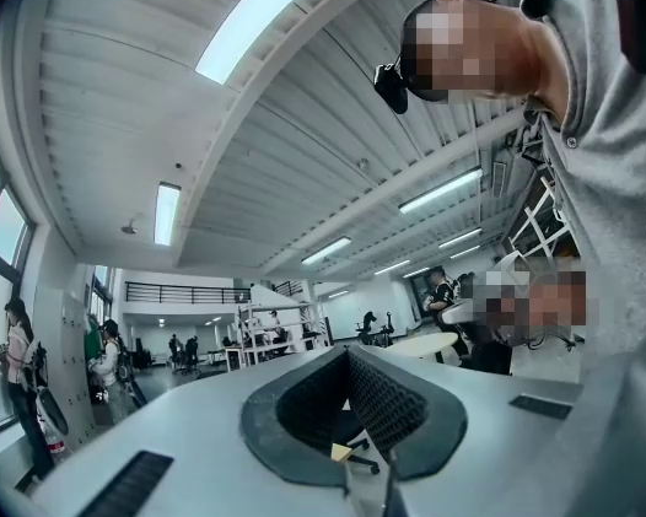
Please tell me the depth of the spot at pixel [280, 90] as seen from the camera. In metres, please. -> The spot at pixel [280, 90] sits about 1.107 metres away.
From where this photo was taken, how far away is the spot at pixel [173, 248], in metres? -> Estimated at 2.750 metres.
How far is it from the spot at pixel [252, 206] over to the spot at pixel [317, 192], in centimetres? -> It's about 88.0 centimetres.
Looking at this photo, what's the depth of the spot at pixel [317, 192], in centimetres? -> Roughly 233.0 centimetres.
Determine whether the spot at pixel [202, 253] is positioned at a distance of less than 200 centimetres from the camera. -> No
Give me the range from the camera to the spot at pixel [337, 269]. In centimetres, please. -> 442.5 centimetres.
